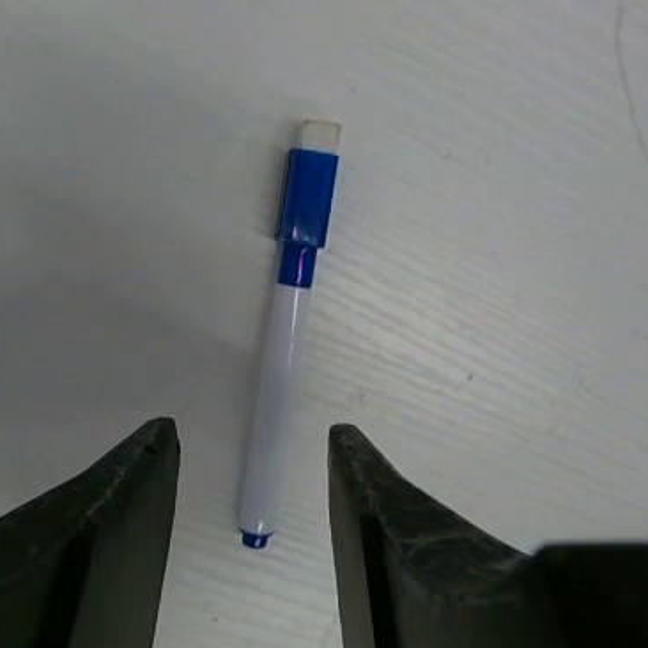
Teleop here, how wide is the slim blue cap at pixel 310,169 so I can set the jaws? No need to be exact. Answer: 1 centimeter
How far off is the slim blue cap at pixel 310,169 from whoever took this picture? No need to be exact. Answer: 17 centimeters
